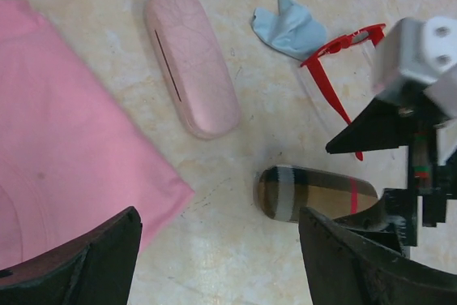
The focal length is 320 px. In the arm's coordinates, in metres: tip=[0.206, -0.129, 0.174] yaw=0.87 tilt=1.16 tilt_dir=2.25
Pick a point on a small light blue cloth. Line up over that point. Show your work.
Small light blue cloth: at (292, 32)
Where the gripper would land: (155, 233)
Gap right in the picture: about 0.157 m
Gap up in the picture: about 0.250 m
Picture right, in the arm's axes = (cos(yaw), sin(yaw)) = (cos(0.87), sin(0.87)) = (0.645, 0.764)
Picture up, in the arm's axes = (-sin(yaw), cos(yaw)) = (-0.764, 0.645)
Move = gap right * picture right + gap up * picture up = 0.157 * (0.645, 0.764) + 0.250 * (-0.764, 0.645) = (-0.090, 0.281) m
Goal = tip + move = (0.206, -0.129) + (-0.090, 0.281) = (0.116, 0.152) m
Length of the move = sqrt((-0.090)^2 + 0.281^2) = 0.295 m
Lined up already (within 0.02 m)? 0.295 >= 0.02, so no
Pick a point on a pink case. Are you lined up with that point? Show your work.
Pink case: at (184, 40)
Where the gripper would land: (155, 233)
Gap right in the picture: about 0.013 m
Gap up in the picture: about 0.181 m
Picture right, in the arm's axes = (cos(yaw), sin(yaw)) = (cos(0.87), sin(0.87)) = (0.645, 0.764)
Picture up, in the arm's axes = (-sin(yaw), cos(yaw)) = (-0.764, 0.645)
Move = gap right * picture right + gap up * picture up = 0.013 * (0.645, 0.764) + 0.181 * (-0.764, 0.645) = (-0.130, 0.127) m
Goal = tip + move = (0.206, -0.129) + (-0.130, 0.127) = (0.076, -0.002) m
Length of the move = sqrt((-0.130)^2 + 0.127^2) = 0.182 m
Lined up (within 0.02 m)? 0.182 >= 0.02, so no
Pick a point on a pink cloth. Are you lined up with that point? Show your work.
Pink cloth: at (53, 160)
Where the gripper would land: (155, 233)
Gap right in the picture: about -0.087 m
Gap up in the picture: about 0.055 m
Picture right, in the arm's axes = (cos(yaw), sin(yaw)) = (cos(0.87), sin(0.87)) = (0.645, 0.764)
Picture up, in the arm's axes = (-sin(yaw), cos(yaw)) = (-0.764, 0.645)
Move = gap right * picture right + gap up * picture up = -0.087 * (0.645, 0.764) + 0.055 * (-0.764, 0.645) = (-0.098, -0.031) m
Goal = tip + move = (0.206, -0.129) + (-0.098, -0.031) = (0.108, -0.160) m
Length of the move = sqrt((-0.098)^2 + (-0.031)^2) = 0.103 m
Lined up (within 0.02 m)? 0.103 >= 0.02, so no
